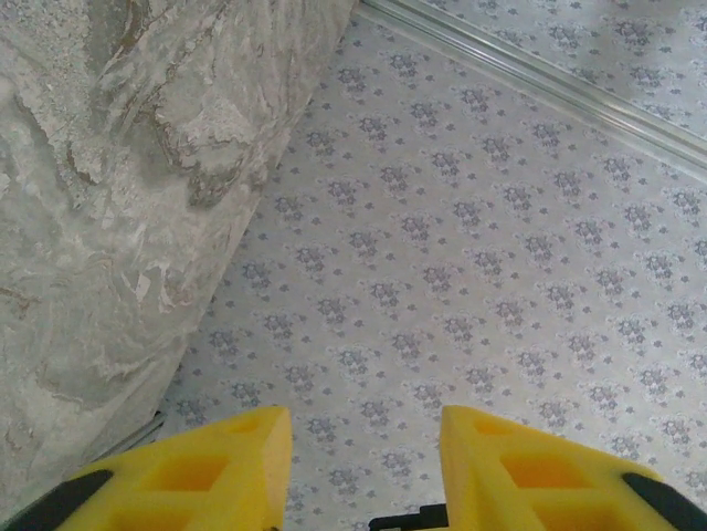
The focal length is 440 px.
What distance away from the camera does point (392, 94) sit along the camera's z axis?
700 millimetres

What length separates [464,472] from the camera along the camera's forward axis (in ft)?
0.239

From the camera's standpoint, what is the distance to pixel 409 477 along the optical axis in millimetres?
674

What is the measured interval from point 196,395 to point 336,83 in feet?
1.765

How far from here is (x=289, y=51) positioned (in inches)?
18.05

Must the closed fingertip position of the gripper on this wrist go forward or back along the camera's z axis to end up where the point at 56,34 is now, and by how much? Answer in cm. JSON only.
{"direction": "forward", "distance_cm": 9.2}

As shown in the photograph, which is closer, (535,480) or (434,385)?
(535,480)

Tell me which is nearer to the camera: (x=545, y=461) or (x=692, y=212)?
(x=545, y=461)

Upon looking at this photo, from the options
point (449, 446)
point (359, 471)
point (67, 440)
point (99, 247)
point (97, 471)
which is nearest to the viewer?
point (97, 471)

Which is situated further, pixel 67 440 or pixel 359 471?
pixel 359 471

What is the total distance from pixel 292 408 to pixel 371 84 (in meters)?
0.529

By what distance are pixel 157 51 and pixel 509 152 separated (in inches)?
22.99

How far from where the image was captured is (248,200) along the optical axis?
1.836ft

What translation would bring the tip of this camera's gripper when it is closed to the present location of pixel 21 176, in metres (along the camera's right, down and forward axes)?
(-0.159, -0.077, 0.107)

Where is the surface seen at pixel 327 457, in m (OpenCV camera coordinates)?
(-0.049, 0.296, 0.669)

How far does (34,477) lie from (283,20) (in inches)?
17.67

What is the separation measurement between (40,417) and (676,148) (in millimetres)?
898

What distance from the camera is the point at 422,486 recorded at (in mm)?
674

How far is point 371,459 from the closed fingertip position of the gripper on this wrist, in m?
0.638

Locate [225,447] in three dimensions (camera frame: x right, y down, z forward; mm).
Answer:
(-22, 30, 71)

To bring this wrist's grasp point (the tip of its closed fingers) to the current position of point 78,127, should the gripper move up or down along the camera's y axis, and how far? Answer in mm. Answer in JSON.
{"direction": "up", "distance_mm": 106}

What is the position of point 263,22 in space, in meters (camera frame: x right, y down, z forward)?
(-0.081, -0.207, 0.366)

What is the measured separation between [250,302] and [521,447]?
2.082 feet

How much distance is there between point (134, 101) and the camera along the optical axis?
252mm

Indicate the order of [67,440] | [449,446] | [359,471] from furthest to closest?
[359,471] → [67,440] → [449,446]

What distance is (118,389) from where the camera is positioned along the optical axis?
1.406 feet

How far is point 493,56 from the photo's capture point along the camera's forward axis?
27.11 inches
